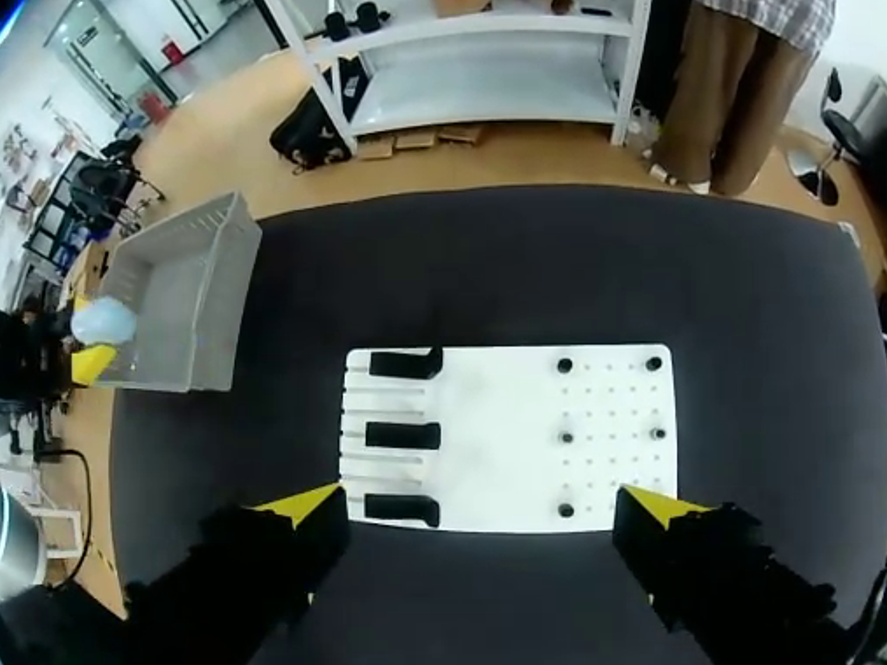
The camera sees the grey box @ x=184, y=296 at a depth of 0.39 m.
The camera sees the board @ x=515, y=394 at a depth of 0.31 m.
The breadth of the board @ x=515, y=394 is about 0.16 m.
